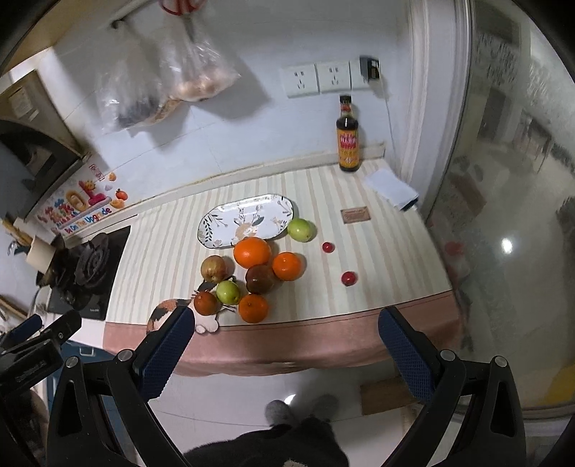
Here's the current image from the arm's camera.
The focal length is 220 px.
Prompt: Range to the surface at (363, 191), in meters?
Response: about 0.598 meters

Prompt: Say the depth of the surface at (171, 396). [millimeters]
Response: about 1025 millimeters

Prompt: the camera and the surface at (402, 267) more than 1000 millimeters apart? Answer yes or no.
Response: no

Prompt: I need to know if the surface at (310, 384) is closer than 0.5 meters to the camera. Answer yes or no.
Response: no

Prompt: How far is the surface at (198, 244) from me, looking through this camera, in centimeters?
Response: about 61.1 centimeters

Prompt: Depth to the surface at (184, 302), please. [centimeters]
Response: about 51.6 centimeters

